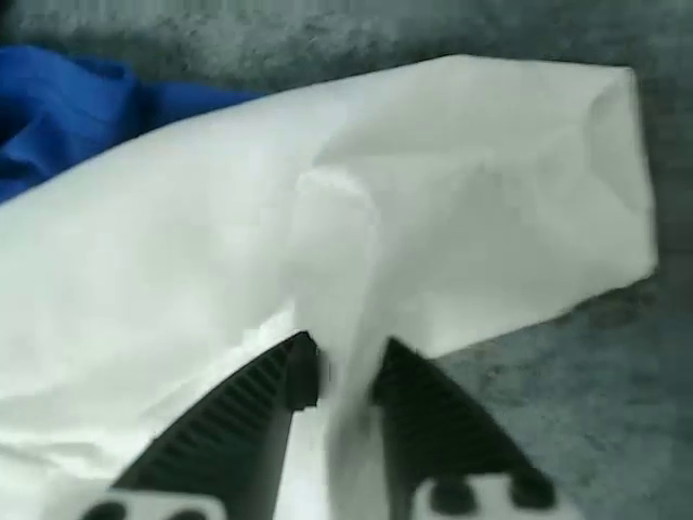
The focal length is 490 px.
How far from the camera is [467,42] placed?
14.9 cm

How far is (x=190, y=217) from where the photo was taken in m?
0.147

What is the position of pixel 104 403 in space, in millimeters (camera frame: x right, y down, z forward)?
(-77, 49, 165)

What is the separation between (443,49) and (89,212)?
121mm

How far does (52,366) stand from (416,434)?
12.9 cm

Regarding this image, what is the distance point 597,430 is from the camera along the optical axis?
0.492 ft

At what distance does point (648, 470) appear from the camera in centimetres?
15.1

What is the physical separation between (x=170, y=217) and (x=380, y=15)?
3.51 inches

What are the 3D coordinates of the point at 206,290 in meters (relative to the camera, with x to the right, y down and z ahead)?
(-0.040, 0.011, 0.150)

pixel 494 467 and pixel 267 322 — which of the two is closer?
pixel 494 467

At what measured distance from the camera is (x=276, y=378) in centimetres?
11.0

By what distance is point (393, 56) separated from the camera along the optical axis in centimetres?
15.5

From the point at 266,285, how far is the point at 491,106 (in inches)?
3.21

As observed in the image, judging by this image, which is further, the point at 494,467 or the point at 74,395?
the point at 74,395

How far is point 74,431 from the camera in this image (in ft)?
0.553

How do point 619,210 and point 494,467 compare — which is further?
point 619,210

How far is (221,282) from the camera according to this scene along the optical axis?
0.149 meters

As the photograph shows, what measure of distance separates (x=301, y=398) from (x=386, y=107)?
79 millimetres

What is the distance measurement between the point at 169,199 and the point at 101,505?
3.61 inches

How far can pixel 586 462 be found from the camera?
15.1 centimetres

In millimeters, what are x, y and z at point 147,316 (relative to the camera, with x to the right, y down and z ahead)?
(-59, 19, 154)
